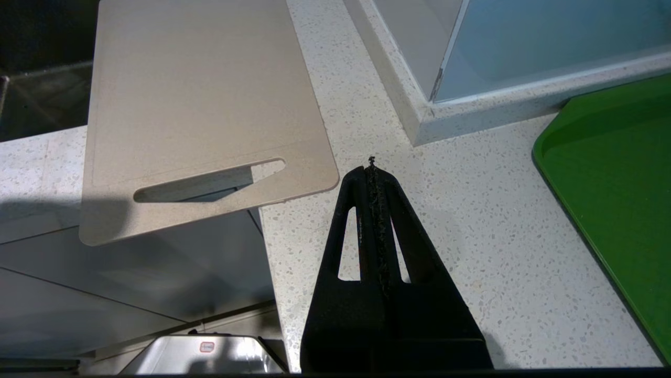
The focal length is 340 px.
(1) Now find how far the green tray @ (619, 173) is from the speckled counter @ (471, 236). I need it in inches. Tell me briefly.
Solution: Somewhere around 6.8 in.
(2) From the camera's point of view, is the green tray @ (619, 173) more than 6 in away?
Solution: Yes
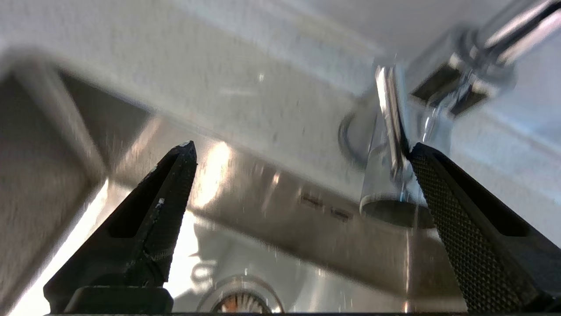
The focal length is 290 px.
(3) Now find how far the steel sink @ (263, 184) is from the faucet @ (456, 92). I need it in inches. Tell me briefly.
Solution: Somewhere around 6.1 in.
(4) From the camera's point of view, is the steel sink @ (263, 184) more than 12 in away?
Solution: No
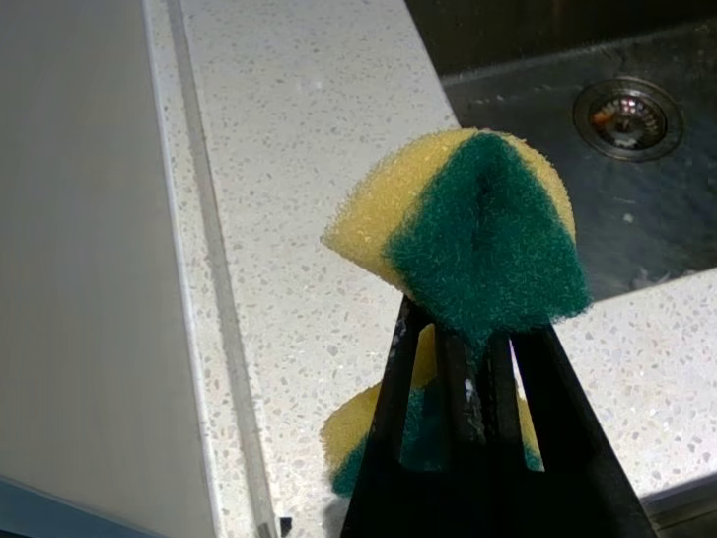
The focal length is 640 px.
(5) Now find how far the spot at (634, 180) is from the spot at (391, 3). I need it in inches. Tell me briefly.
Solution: Somewhere around 12.3 in.
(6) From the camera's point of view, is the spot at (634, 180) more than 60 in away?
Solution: No
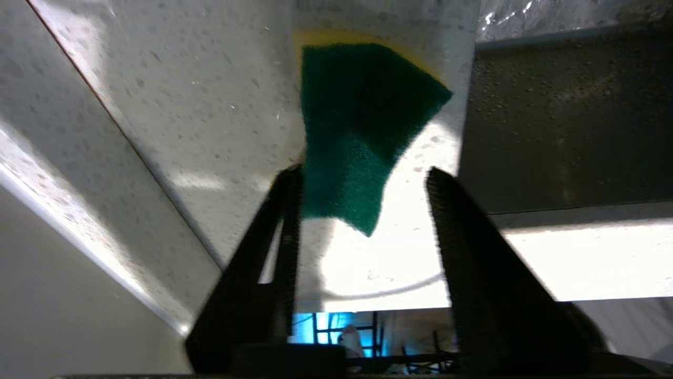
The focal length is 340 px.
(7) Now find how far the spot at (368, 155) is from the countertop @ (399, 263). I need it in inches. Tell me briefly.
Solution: Somewhere around 4.5 in.
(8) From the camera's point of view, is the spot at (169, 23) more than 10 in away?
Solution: No
